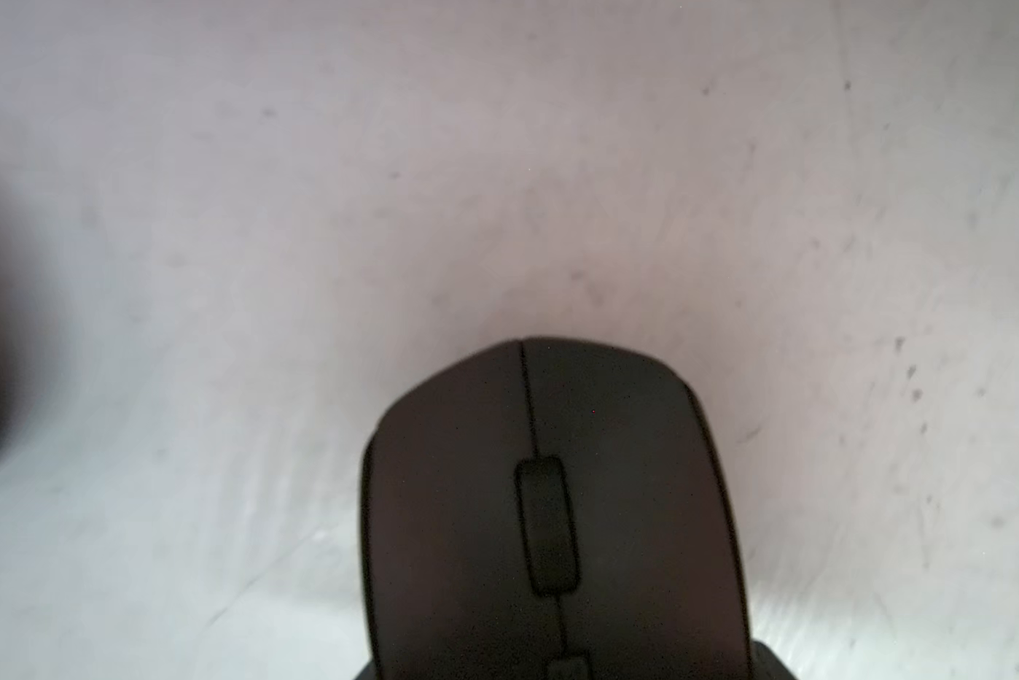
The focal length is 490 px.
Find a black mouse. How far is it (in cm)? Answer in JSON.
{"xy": [559, 631], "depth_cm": 7.2}
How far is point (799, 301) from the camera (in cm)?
9.3
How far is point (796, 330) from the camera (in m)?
0.095
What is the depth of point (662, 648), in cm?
7.3
